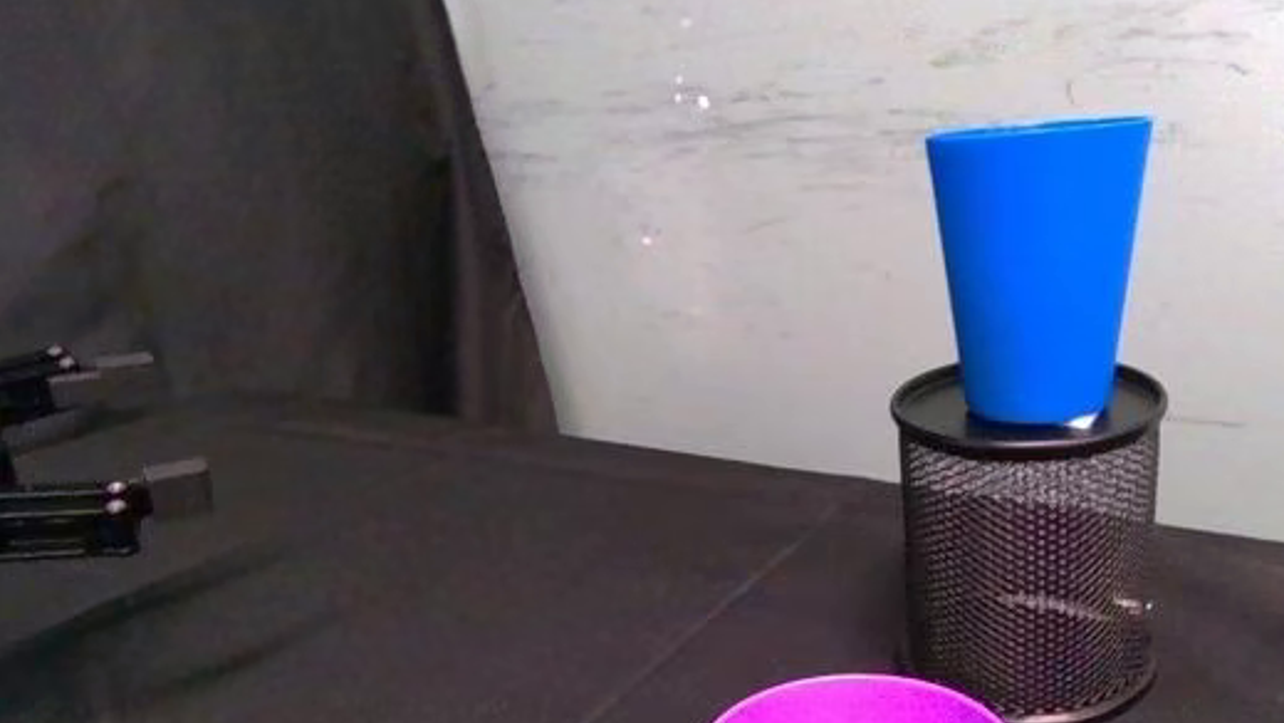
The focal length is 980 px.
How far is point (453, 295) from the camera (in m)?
0.934
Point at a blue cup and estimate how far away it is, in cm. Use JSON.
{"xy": [1037, 201], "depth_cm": 25.5}
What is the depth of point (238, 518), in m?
0.540
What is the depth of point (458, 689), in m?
0.360
